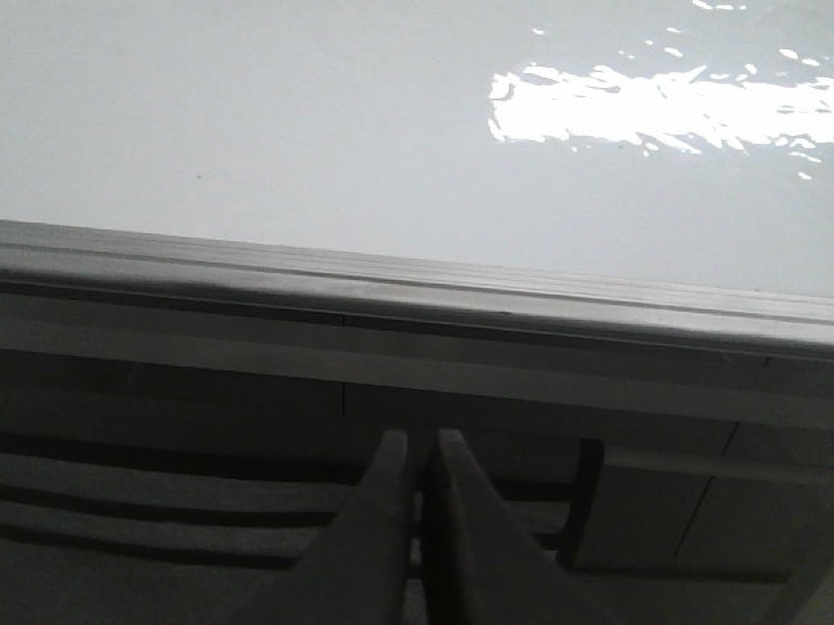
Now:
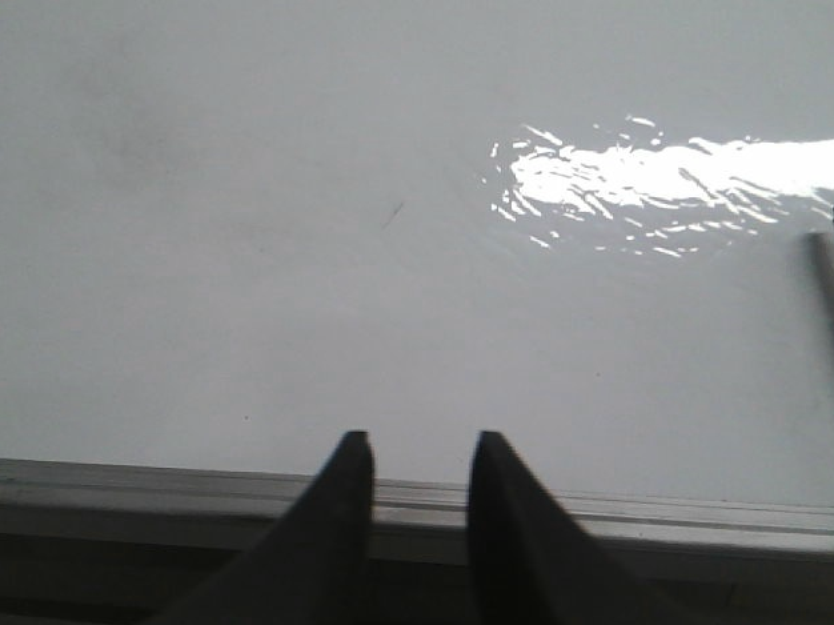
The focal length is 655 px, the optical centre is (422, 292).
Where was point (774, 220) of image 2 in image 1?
out of view
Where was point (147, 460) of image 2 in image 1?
[73, 214]
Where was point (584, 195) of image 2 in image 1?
out of view
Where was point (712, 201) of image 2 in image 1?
out of view
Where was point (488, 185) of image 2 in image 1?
out of view
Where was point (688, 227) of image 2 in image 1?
out of view
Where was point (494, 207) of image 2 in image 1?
out of view
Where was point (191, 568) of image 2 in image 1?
on the gripper
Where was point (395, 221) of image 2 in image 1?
out of view
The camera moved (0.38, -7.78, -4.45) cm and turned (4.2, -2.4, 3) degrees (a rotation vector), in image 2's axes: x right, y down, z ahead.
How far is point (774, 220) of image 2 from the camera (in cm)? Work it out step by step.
Same point in image 1: out of view, so can't triangulate
Estimated depth ~ 29.4 cm
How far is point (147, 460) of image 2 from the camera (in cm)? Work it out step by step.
Same point in image 1: (73, 214)
Lens distortion: small
With the camera's turn undone = (73, 214) rotated by (-4.2, 2.4, -3) degrees = (107, 281)
Shift in y = 281 - 460 = -179 px
Pixels from centre = 281 - 292 = -11 px
Depth = (focal length * move down - pixels from centre * move ahead) / shift = (655 * (-7.78) - (-11) * (-4.45)) / (-179) = (-5095.9 - 48.95) / (-179) = -5144.85 / (-179) = 28.7 cm
